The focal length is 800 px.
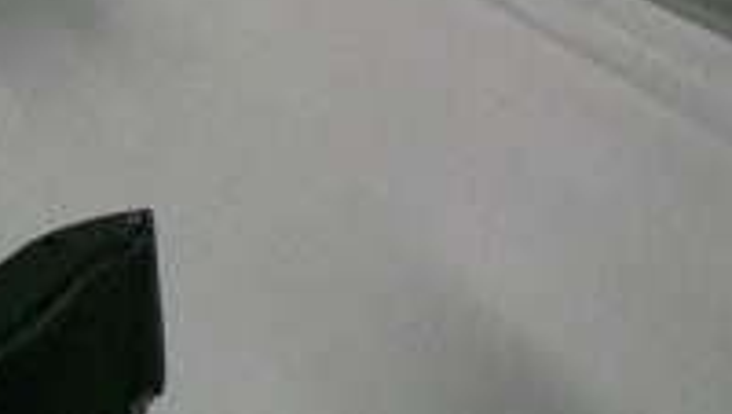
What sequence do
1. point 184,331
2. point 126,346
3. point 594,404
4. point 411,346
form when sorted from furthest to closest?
point 184,331 → point 411,346 → point 594,404 → point 126,346

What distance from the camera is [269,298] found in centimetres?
20.0

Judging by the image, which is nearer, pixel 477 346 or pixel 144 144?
pixel 477 346

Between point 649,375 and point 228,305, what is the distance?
10.3 centimetres

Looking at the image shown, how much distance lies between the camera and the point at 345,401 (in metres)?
0.177

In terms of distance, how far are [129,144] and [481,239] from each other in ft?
0.398

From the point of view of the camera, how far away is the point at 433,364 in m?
0.173

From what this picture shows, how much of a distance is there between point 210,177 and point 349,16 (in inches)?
2.55

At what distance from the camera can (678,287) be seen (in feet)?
0.524

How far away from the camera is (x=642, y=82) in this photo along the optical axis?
0.624 ft

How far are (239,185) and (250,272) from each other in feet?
0.097

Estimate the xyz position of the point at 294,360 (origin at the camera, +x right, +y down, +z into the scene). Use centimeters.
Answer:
(-1.6, 3.5, 18.8)

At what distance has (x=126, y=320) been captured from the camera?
2.99 inches

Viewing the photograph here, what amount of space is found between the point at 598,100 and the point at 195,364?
0.117 meters

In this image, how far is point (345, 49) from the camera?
0.238 metres

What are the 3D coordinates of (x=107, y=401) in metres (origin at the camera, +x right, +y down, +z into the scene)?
(-0.022, 0.017, 0.074)

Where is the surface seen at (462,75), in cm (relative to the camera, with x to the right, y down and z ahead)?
(2.7, -3.6, 21.4)

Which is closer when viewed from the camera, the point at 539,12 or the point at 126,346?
the point at 126,346

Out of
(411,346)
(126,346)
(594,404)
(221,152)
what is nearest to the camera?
(126,346)

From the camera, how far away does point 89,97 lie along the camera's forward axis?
273mm

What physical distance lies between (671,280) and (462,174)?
0.058 m

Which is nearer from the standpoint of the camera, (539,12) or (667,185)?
(667,185)

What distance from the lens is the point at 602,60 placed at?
0.199 m
